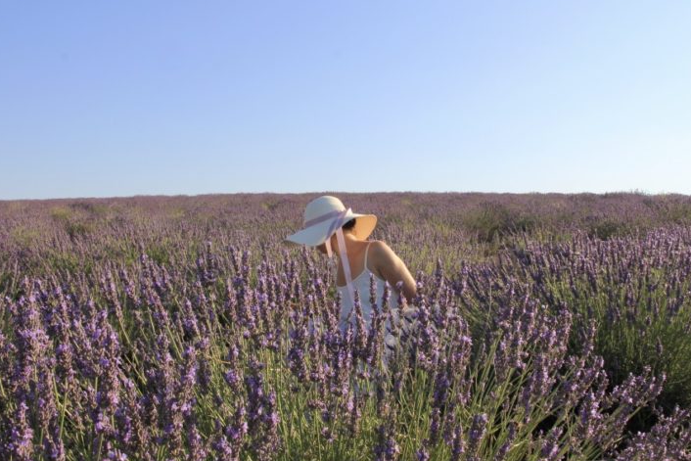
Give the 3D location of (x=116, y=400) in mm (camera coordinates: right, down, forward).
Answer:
(-508, 379, 1137)

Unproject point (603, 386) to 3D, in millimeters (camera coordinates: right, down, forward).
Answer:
(871, 527, 1803)

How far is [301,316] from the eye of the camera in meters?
1.75

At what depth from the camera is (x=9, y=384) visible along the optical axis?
1316mm

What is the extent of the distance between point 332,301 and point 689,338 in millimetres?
1758

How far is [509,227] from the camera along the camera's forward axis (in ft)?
27.0

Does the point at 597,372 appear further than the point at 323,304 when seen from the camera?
No

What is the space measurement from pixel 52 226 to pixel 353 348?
7.45 metres

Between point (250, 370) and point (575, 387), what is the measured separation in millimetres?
1088

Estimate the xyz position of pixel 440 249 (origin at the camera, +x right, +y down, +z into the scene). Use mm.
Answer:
(949, 187, 5251)

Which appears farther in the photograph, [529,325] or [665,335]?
[665,335]

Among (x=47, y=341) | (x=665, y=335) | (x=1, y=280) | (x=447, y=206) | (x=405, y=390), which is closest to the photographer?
(x=47, y=341)

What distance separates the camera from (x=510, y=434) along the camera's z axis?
1557 mm

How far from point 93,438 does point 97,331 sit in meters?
0.33

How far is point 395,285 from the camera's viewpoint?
280 centimetres

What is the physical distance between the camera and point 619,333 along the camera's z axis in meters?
2.71

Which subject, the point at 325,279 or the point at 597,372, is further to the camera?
the point at 325,279

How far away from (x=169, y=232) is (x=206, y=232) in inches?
18.0

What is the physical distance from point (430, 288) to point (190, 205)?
12.4 metres

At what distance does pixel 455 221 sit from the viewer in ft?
27.8

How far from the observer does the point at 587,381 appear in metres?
1.88

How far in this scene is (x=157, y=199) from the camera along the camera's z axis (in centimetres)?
1836

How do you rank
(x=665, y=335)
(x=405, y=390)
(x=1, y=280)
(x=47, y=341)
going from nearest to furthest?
1. (x=47, y=341)
2. (x=405, y=390)
3. (x=665, y=335)
4. (x=1, y=280)
